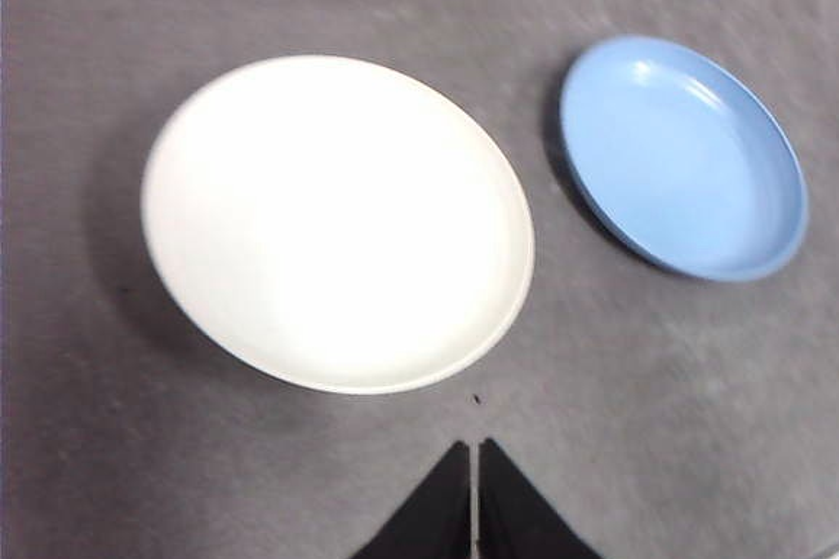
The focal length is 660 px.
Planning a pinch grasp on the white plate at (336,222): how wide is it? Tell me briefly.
From the image, the width of the white plate at (336,222) is estimated at 202 mm.
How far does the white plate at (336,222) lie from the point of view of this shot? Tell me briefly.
The distance between the lens and the white plate at (336,222) is 367 mm.
